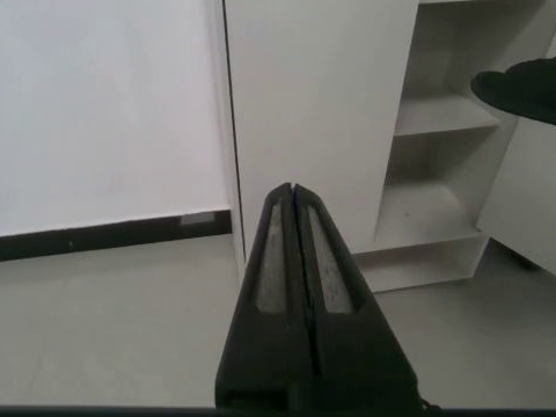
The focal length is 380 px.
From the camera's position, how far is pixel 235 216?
47.2 centimetres

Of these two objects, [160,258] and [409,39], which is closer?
[409,39]

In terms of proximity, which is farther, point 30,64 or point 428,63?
point 428,63

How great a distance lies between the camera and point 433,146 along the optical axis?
690mm

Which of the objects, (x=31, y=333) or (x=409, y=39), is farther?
(x=31, y=333)

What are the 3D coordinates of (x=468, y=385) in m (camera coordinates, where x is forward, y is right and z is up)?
(0.526, 0.262, -0.243)

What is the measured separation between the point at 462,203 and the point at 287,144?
36.6 cm

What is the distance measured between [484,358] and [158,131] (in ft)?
1.969

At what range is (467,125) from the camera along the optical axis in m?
0.539

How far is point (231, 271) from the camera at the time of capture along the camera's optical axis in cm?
66.2

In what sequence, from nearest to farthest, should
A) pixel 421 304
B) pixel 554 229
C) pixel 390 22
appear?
pixel 390 22 → pixel 554 229 → pixel 421 304

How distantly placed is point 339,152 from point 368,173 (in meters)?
0.055

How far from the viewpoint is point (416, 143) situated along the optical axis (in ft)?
2.317

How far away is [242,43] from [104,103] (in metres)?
0.307

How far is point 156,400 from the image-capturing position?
0.500m

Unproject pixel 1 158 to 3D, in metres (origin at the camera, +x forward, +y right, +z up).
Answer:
(0.569, -0.430, 0.079)

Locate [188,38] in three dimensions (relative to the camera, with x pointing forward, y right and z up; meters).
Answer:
(0.535, -0.128, 0.242)

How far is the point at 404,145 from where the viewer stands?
0.706m

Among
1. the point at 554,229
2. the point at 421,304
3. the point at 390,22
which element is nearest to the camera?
the point at 390,22

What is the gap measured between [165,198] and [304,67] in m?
0.384

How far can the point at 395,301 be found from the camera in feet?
2.061

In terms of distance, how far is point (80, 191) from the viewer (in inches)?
24.67

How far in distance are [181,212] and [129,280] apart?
0.149 m
